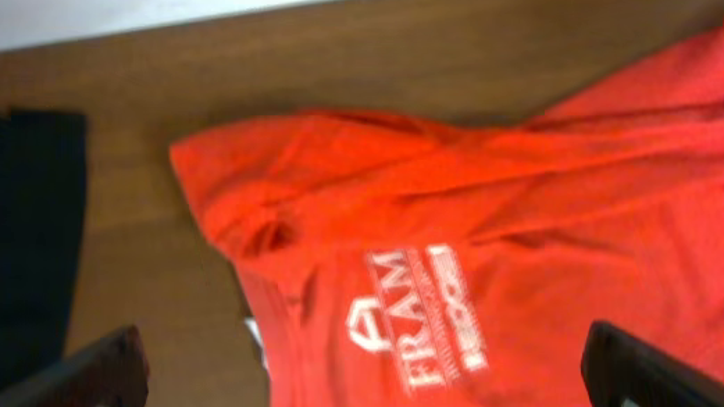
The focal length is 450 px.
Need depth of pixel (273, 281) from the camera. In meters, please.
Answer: 0.325 m
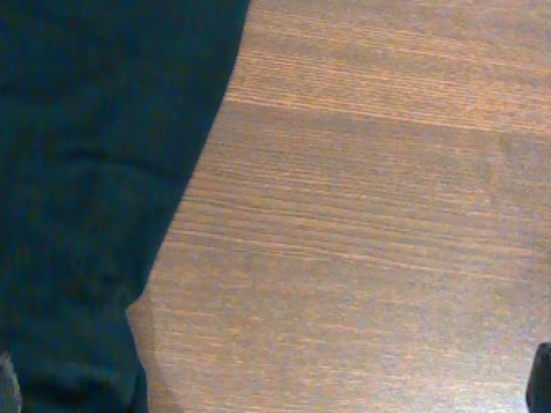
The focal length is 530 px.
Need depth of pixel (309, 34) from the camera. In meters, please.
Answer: 0.381 m
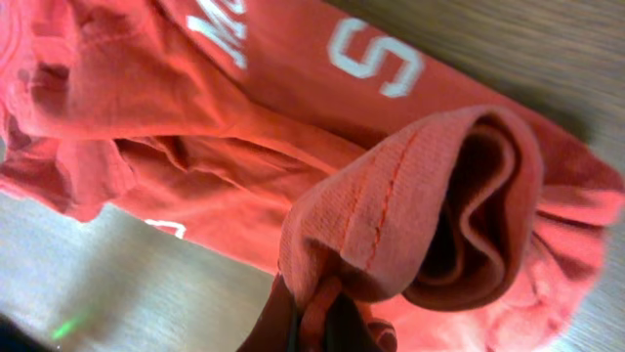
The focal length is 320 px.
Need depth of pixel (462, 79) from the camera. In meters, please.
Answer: 0.171 m
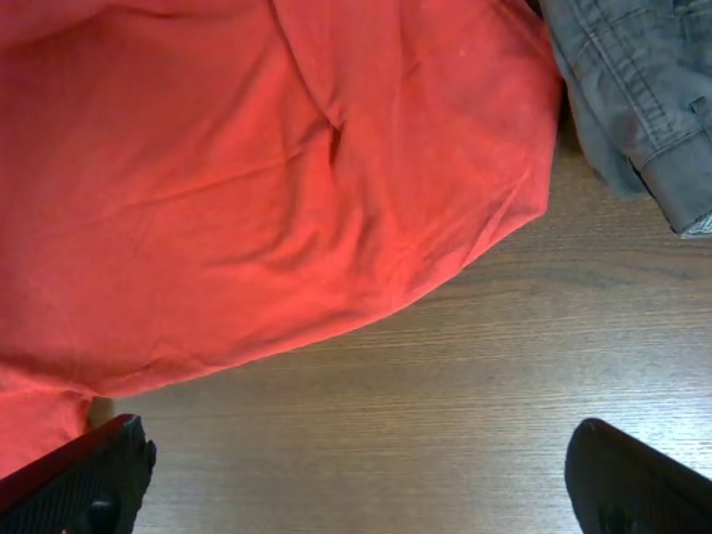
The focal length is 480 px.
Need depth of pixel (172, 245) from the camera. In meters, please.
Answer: 0.340 m
